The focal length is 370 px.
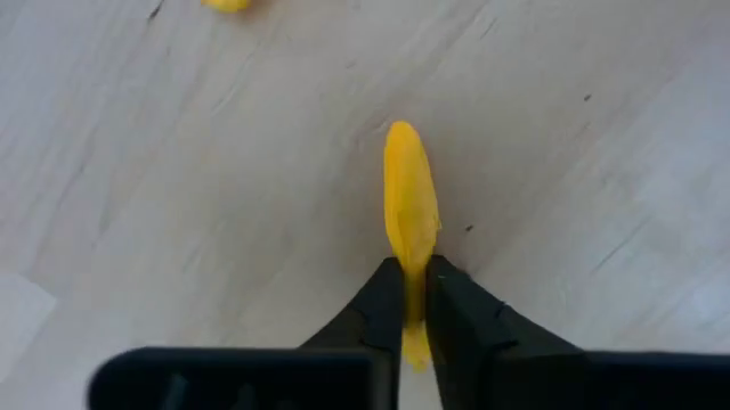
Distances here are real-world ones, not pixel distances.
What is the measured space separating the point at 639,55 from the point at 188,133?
4.34 inches

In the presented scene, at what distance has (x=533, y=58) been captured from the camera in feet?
0.284

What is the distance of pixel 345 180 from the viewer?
0.307 ft

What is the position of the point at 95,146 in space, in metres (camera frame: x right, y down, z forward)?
(-0.069, -0.016, 0.092)

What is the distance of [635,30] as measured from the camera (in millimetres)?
85

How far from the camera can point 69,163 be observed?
0.093 meters

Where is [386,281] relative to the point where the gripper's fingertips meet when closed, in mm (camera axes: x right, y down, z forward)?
(-6, -2, -26)

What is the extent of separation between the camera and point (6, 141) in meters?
0.092

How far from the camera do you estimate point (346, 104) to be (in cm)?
8.9

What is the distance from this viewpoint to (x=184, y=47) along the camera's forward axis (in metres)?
0.087

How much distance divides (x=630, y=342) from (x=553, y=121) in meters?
0.067

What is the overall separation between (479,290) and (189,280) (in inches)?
2.98

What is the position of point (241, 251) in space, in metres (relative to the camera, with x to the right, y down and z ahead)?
(-0.034, 0.011, 0.098)

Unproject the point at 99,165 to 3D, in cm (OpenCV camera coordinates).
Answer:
(-6.9, -1.1, 9.3)

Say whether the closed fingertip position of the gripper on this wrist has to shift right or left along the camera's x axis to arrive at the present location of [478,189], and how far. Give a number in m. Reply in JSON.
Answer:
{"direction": "right", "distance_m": 0.018}

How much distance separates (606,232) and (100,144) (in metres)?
0.132

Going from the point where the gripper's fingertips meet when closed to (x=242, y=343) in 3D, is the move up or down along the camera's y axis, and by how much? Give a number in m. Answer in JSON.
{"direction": "down", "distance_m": 0.019}

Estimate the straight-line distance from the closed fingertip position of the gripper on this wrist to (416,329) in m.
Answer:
0.028

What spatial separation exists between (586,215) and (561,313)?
2.8 cm

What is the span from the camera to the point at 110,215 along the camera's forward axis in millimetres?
96

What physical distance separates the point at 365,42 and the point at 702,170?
90mm

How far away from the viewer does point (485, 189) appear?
94mm
